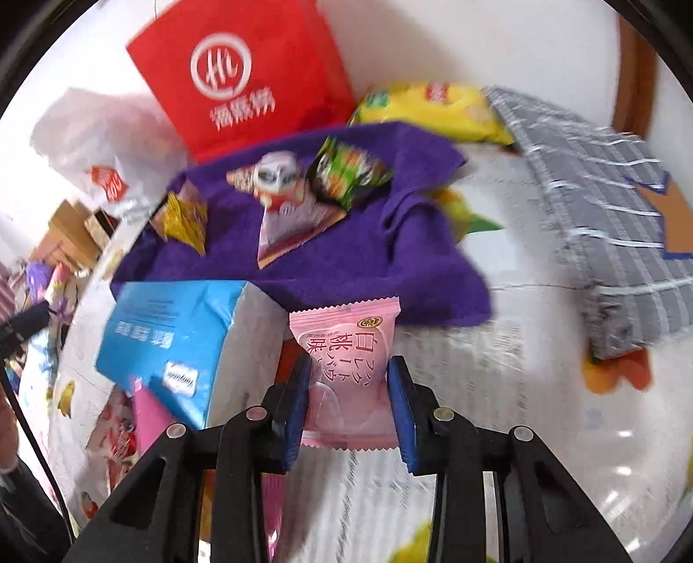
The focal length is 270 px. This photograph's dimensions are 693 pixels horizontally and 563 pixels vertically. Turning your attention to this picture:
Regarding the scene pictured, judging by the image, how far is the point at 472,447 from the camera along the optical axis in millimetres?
56

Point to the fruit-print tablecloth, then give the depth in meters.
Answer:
[498, 369], 0.133 meters

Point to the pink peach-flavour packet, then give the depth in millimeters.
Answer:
(345,369), 108 millimeters

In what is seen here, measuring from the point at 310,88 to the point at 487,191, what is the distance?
0.20 metres

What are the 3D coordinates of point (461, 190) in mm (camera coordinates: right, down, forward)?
(100, -81, 213)

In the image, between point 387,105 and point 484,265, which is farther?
point 387,105

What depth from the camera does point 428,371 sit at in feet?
0.48

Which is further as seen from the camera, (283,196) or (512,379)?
(283,196)

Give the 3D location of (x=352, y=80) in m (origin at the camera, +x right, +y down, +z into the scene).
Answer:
(0.007, -0.292, 0.311)

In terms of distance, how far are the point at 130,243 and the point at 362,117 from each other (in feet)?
1.35

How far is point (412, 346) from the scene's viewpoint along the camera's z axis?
15.6 centimetres

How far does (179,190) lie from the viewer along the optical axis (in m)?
0.32

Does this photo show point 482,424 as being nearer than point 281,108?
Yes

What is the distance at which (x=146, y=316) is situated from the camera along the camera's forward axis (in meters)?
0.14

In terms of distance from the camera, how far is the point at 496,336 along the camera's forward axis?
14.4 cm

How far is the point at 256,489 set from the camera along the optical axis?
0.04m

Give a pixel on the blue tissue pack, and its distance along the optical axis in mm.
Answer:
[169,334], 130 mm

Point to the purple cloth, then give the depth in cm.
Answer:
(345, 267), 19.5 cm

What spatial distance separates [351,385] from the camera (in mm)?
104

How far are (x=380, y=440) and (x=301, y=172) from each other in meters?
0.19

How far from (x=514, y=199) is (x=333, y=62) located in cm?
24.6
